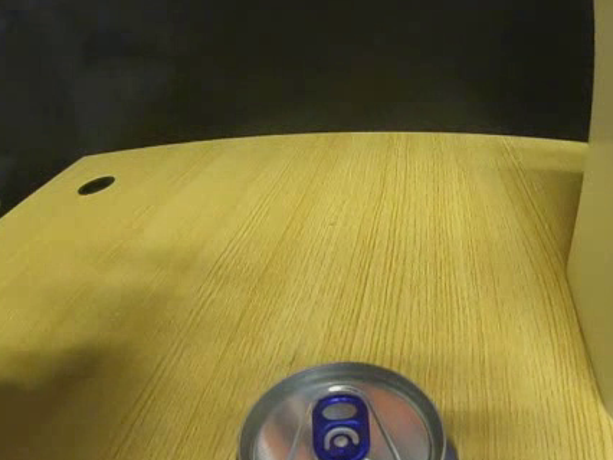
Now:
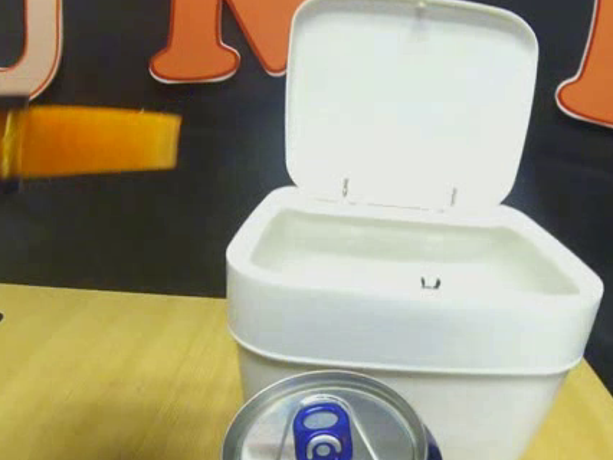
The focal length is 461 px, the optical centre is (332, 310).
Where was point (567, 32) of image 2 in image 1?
out of view
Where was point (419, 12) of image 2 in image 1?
out of view
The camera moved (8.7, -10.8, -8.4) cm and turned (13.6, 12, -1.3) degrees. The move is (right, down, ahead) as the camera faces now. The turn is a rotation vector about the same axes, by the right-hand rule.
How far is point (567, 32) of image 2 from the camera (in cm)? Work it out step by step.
In image 1: out of view, so can't triangulate
Estimated depth ≈ 40.0 cm
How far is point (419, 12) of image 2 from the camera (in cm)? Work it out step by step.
In image 1: out of view, so can't triangulate
Estimated depth ≈ 27.1 cm
